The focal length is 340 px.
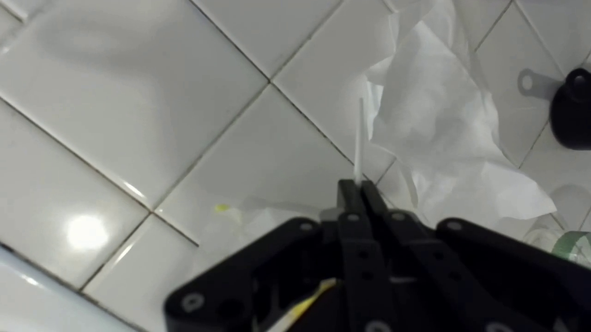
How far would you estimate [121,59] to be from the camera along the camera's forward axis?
0.192 metres

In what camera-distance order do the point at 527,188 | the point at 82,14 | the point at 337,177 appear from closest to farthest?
the point at 82,14
the point at 337,177
the point at 527,188

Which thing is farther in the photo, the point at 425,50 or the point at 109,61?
the point at 425,50

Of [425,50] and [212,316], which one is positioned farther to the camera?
[425,50]

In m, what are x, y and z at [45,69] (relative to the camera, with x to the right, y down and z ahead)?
(-0.133, -0.052, 0.179)

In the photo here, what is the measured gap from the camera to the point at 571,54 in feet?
1.122

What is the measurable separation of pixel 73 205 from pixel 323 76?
0.567 feet

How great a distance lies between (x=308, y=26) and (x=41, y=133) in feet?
0.565

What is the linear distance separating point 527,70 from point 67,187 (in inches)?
14.97

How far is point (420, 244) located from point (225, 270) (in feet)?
0.193

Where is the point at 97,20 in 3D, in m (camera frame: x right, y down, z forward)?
(-0.110, -0.081, 0.188)

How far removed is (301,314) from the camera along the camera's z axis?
86mm

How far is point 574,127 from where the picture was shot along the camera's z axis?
31.6cm

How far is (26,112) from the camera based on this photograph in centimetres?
17.7

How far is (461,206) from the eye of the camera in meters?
0.282

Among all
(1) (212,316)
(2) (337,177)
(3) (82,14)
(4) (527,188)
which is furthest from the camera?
(4) (527,188)

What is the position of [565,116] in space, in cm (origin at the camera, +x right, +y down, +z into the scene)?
(25.4, -4.7, 32.0)

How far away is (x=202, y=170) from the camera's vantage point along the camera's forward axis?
0.689 feet

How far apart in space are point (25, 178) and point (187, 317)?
15.3cm

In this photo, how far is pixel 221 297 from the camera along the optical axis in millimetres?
87

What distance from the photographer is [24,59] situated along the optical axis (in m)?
0.176

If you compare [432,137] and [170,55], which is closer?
[170,55]
